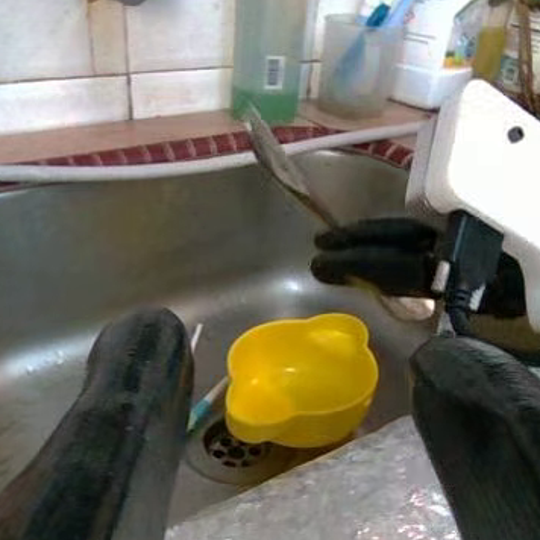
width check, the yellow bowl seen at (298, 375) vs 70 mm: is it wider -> yes
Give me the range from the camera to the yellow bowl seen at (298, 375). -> 44.9 cm
